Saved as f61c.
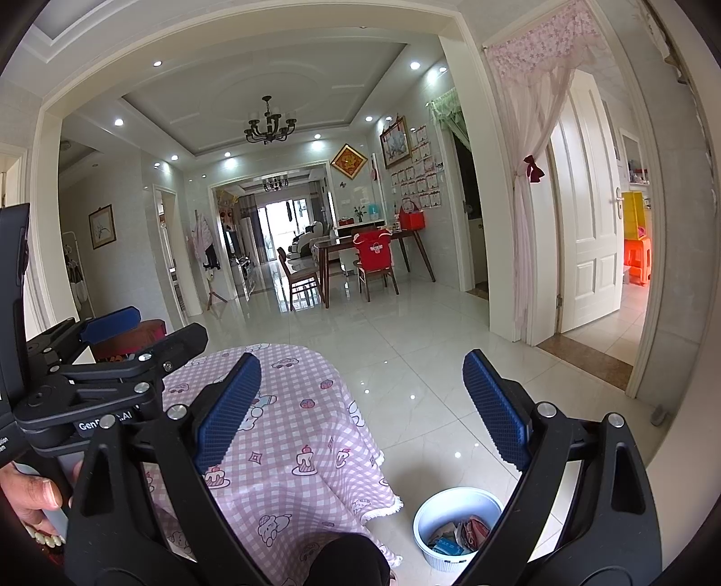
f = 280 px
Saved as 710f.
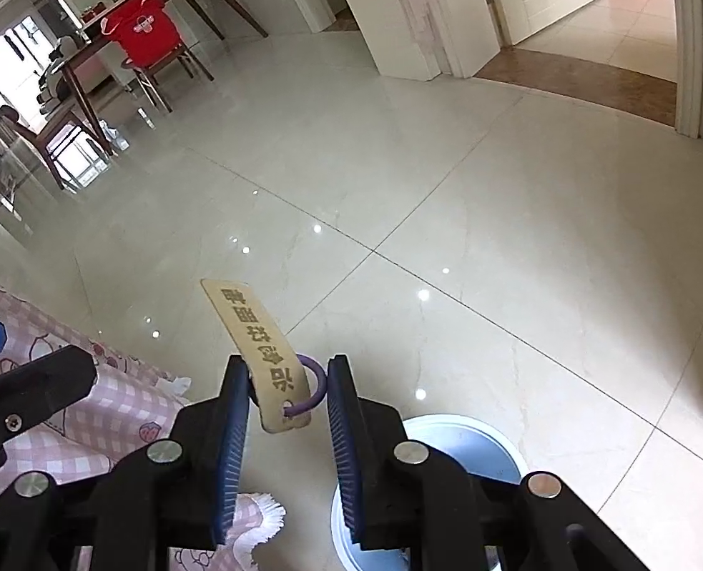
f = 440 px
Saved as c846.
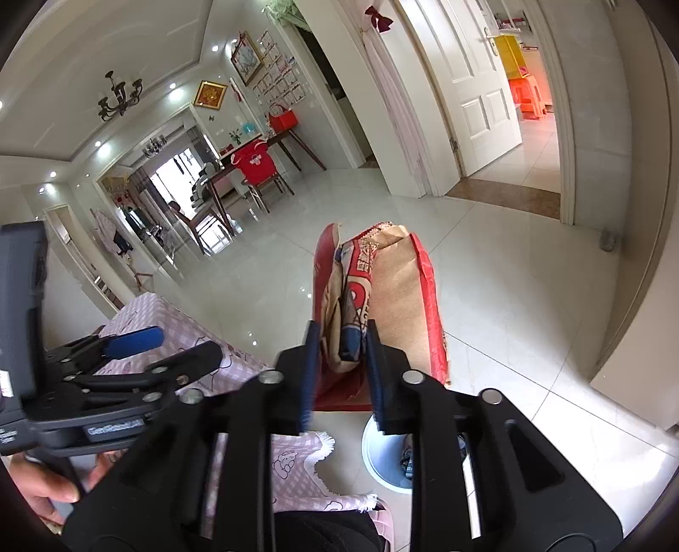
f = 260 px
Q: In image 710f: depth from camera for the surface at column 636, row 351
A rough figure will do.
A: ~2 feet
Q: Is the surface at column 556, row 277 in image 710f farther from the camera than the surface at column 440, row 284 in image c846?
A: Nope
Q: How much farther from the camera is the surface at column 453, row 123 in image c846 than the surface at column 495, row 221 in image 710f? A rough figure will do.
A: 1 foot
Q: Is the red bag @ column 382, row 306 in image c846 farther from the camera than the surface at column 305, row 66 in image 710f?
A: Nope
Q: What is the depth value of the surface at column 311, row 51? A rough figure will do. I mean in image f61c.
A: ~6 feet
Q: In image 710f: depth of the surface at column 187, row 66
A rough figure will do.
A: ~9 feet
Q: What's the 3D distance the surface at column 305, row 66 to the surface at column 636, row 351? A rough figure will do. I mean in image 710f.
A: ~7 feet
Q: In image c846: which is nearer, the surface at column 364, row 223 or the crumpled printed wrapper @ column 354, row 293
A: The crumpled printed wrapper @ column 354, row 293
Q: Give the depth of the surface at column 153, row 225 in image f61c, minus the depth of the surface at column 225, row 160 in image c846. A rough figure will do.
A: -3 feet
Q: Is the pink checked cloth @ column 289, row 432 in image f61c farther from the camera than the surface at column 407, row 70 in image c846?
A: Nope
